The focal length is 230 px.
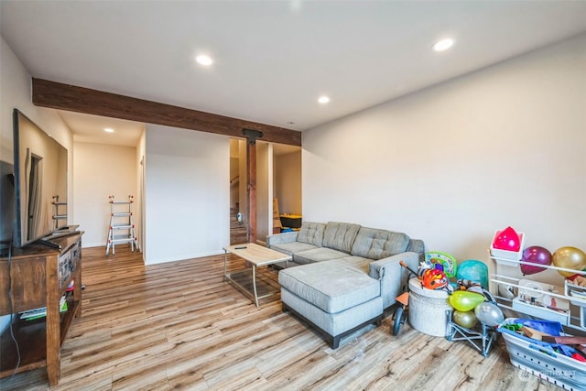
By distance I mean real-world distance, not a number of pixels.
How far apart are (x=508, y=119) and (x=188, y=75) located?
3467 mm

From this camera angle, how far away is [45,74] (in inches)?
104

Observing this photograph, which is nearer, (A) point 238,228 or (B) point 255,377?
(B) point 255,377

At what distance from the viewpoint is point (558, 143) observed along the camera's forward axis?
2133 mm

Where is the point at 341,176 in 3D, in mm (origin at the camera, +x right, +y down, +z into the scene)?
(864, -346, 4223)

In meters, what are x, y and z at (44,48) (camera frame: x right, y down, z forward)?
(-2.30, -1.37, 2.18)

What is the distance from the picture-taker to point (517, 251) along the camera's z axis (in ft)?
6.60

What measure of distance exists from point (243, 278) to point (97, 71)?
3181 mm

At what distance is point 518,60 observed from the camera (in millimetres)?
2336

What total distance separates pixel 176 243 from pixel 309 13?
4460 millimetres

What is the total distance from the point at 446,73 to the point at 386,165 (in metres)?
1.29

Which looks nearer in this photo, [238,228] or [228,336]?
[228,336]

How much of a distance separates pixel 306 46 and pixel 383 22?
66 cm

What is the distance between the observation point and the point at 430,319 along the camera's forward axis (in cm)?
221

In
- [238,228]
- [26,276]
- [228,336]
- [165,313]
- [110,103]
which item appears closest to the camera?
[26,276]

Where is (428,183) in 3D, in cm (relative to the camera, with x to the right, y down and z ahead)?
(175, -15, 303)

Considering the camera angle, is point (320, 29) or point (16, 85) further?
point (16, 85)

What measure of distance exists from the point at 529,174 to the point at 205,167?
5.01 metres

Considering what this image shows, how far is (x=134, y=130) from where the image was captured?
15.6 ft

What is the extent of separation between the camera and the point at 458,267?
2445 millimetres

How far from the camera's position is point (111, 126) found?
447cm

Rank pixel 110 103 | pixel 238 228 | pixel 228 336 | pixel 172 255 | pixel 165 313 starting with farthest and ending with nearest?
1. pixel 238 228
2. pixel 172 255
3. pixel 110 103
4. pixel 165 313
5. pixel 228 336

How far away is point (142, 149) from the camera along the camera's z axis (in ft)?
15.7
